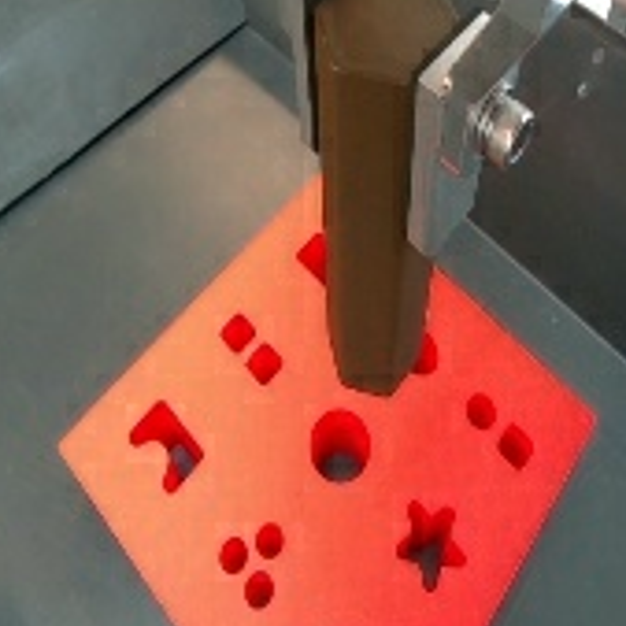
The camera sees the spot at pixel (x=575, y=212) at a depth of 14.9 inches.
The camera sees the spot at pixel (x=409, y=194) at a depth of 5.6 inches.
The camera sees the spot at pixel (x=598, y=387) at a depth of 16.0 inches.
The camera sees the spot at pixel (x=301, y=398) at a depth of 14.0 inches.
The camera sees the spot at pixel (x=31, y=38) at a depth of 19.2 inches.
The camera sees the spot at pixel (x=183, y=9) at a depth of 21.4 inches.
